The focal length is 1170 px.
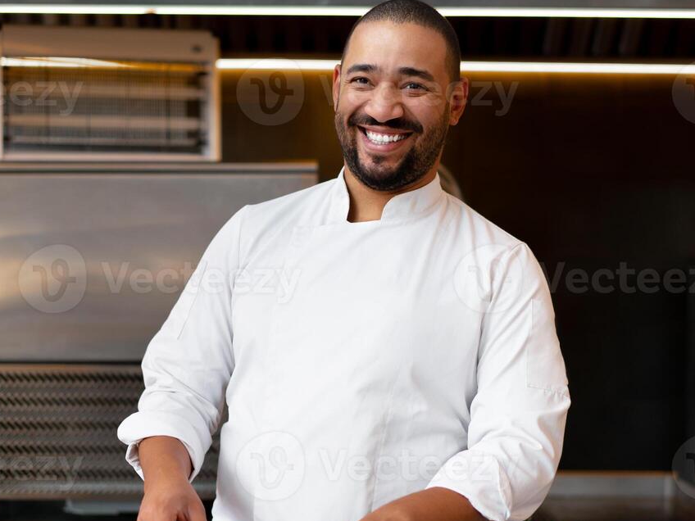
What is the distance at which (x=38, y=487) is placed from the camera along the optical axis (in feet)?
9.11

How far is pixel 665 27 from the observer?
3085 mm

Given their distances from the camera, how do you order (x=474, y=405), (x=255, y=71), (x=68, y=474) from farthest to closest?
(x=255, y=71) > (x=68, y=474) > (x=474, y=405)

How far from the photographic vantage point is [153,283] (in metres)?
2.83

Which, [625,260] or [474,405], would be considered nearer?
[474,405]

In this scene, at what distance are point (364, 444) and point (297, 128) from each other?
68.5 inches

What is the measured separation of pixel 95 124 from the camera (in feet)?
9.48

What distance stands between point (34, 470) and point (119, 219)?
2.10 ft

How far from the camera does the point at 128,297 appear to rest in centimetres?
283

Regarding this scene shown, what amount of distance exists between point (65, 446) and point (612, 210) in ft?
5.44

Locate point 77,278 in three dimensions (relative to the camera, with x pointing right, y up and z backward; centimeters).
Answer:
(-65, -4, -282)

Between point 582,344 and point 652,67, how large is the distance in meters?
0.80

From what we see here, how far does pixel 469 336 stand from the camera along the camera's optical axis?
176cm

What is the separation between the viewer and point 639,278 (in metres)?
3.36

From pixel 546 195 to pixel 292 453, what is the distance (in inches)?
70.8

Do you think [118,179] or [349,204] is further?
[118,179]

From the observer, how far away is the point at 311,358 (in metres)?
1.79

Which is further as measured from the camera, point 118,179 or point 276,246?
point 118,179

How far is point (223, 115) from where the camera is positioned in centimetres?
332

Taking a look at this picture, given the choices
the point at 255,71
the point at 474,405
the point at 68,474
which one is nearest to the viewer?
the point at 474,405

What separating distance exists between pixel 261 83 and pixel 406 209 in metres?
1.53

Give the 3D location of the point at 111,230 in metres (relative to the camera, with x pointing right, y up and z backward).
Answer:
(-0.57, 0.07, -2.83)

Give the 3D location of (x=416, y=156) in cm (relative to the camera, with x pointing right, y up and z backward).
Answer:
(10, 16, -178)
